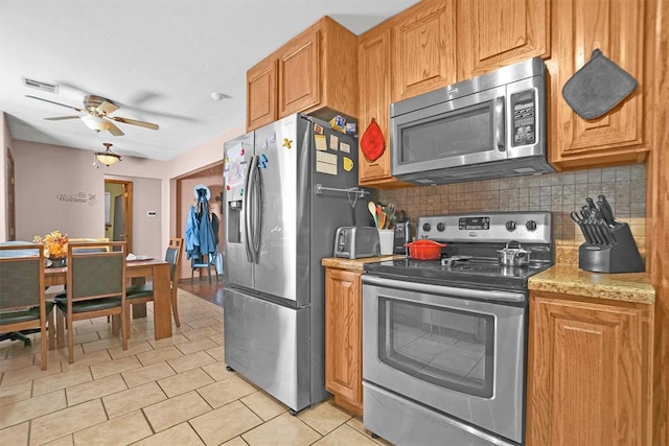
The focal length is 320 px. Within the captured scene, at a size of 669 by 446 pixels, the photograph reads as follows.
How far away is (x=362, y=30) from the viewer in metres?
2.14

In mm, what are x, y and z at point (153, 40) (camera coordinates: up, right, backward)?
(1336, -1325, -2311)

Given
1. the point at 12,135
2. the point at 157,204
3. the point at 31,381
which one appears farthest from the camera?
the point at 157,204

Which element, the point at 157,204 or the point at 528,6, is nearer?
the point at 528,6

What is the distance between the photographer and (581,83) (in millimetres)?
1305

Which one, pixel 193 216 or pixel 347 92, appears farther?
pixel 193 216

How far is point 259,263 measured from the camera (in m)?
2.09

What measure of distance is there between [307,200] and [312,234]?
0.21 metres

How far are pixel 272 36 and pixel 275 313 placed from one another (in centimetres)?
192

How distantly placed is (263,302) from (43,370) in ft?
6.18

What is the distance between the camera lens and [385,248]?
210 centimetres

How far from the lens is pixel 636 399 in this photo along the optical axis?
995 millimetres

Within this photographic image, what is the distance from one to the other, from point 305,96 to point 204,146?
3803 mm

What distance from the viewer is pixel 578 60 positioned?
1322mm

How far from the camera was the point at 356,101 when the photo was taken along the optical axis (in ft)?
7.12

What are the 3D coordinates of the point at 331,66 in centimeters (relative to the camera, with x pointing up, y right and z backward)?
(100, -2, -202)

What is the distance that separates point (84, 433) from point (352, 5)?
2813mm

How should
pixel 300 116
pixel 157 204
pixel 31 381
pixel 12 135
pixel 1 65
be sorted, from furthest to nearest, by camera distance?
pixel 157 204 > pixel 12 135 > pixel 1 65 > pixel 31 381 > pixel 300 116

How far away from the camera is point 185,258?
21.0 ft

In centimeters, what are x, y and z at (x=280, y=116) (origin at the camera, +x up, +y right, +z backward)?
(79, -40, -234)

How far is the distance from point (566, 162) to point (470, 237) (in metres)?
0.61

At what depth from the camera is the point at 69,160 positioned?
18.7ft

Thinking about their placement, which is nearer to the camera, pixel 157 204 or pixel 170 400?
pixel 170 400
